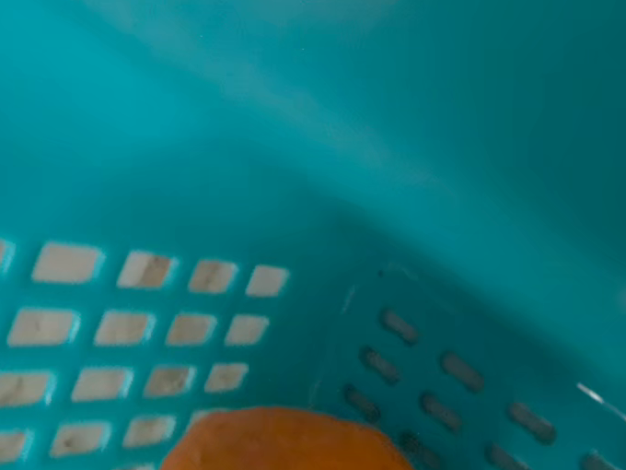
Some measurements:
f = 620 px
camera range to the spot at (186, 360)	12.5 centimetres
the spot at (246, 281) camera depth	12.4 centimetres
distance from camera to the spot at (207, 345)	12.6 centimetres
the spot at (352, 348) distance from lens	13.7 centimetres
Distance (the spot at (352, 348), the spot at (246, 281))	2.9 centimetres
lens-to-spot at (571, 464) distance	11.3 centimetres
